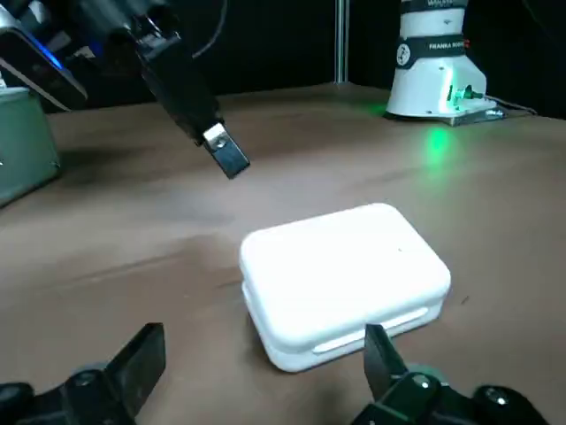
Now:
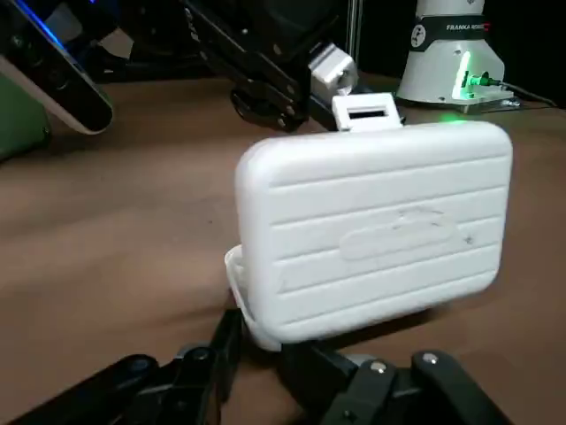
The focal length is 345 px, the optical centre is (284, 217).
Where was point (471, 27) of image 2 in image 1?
[452, 44]
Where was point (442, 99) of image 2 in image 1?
[429, 113]
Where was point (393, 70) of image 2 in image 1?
[385, 83]
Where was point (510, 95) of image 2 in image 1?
[493, 105]
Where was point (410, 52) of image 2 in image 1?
[397, 70]
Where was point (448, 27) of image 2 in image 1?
[431, 45]
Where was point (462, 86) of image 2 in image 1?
[448, 99]
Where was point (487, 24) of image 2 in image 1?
[467, 41]
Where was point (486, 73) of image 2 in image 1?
[469, 87]
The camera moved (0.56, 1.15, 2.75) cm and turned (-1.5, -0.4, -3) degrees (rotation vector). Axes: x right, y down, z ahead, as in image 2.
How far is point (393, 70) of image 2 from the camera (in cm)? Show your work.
In image 1: (385, 83)
Lens distortion: small
With the camera's turn undone = (385, 83) rotated by (1.5, 0.4, 3) degrees = (396, 78)
Shift in y = 78 - 70 = 8 px, too small to triangulate
Estimated depth ≈ 107.6 cm
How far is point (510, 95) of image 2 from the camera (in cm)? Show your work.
In image 1: (493, 105)
Lens distortion: small
With the camera's turn undone = (493, 105) rotated by (1.5, 0.4, 3) degrees = (504, 106)
Shift in y = 106 - 95 = 11 px
Pixels from centre = 106 - 217 = -111 px
Depth = (focal length * move down - pixels from centre * move ahead) / shift = (345 * 1.15 - (-111) * 2.75) / 11 = (396.75 - (-305.25)) / 11 = 702 / 11 = 63.8 cm
